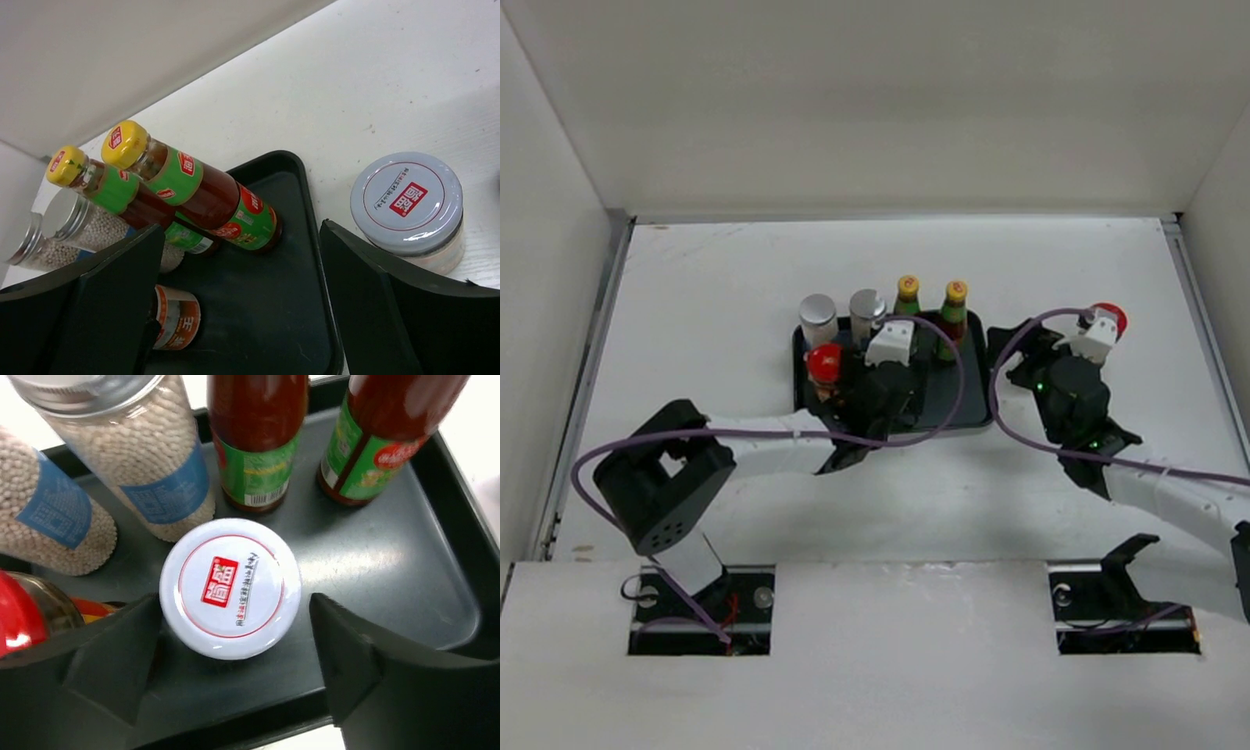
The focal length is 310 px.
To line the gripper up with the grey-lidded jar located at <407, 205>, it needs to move 0.10 m to the right.
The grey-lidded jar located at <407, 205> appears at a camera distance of 0.18 m.
